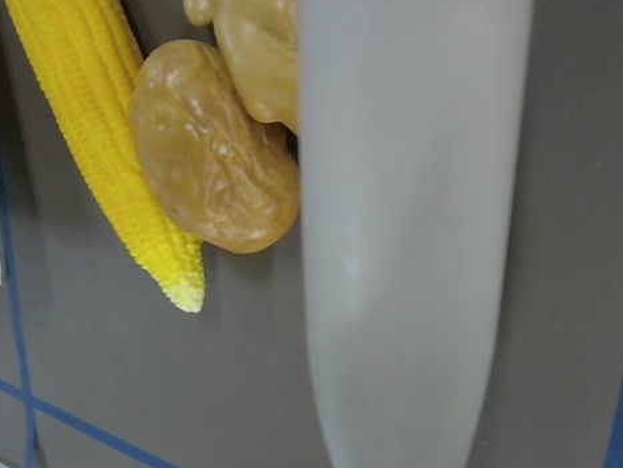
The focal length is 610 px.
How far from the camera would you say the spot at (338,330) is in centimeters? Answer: 14.0
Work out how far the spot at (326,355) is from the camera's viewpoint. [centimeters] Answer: 14.2
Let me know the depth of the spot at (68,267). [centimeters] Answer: 39.9
